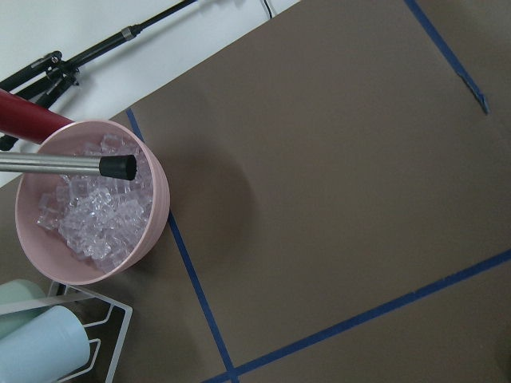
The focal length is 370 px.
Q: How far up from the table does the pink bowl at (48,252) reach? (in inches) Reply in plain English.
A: The pink bowl at (48,252) stands 3.9 inches high.
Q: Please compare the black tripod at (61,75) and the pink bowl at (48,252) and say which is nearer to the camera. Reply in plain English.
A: Measured from the camera, the closer of the black tripod at (61,75) and the pink bowl at (48,252) is the pink bowl.
